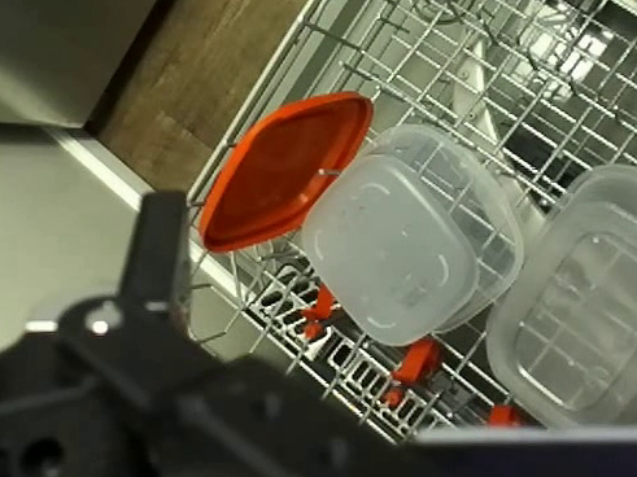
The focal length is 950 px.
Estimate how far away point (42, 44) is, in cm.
129.3
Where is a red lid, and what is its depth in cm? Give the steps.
Pixel: (286, 173)
Opposite edges: (215, 253), (341, 92)
Size in the image = √((341 - 215)² + (253 - 92)²) = 204 px
Actual size ≈ 17.6 cm
Depth = focal length × actual size / size in the image = 950 × 17.6 / 204 = 82.0 cm
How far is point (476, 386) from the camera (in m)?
0.811
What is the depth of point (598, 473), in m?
0.092
